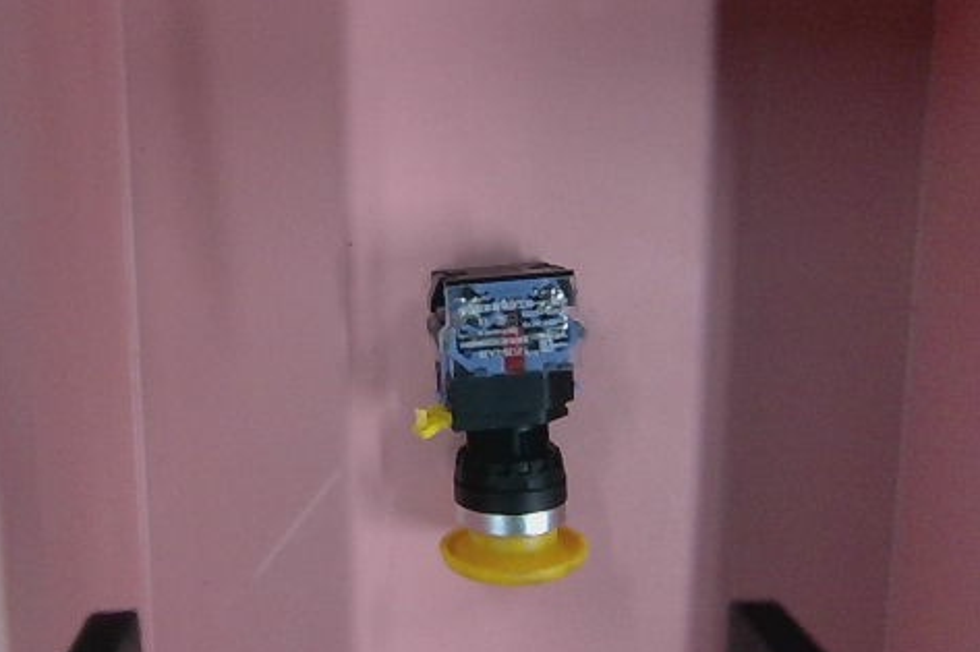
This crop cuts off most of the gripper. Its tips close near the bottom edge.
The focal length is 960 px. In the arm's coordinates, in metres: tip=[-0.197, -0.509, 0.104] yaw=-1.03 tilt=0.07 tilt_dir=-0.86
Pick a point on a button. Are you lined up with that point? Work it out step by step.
Button: at (510, 425)
Spot straight below the gripper: (378, 462)
Offset right in the image: about 0.030 m
Offset up in the image: about 0.016 m
Image right, in the arm's axes = (cos(yaw), sin(yaw)) = (cos(-1.03), sin(-1.03)) = (0.515, -0.857)
Image up, in the arm's axes = (-sin(yaw), cos(yaw)) = (0.857, 0.515)
Move = offset right * image right + offset up * image up = 0.030 * (0.515, -0.857) + 0.016 * (0.857, 0.515) = (0.029, -0.017) m
Target = tip + move = (-0.197, -0.509) + (0.029, -0.017) = (-0.168, -0.526) m
Length of the move = sqrt(0.029^2 + (-0.017)^2) = 0.034 m
Lined up (within 0.02 m)? 0.034 >= 0.02, so no
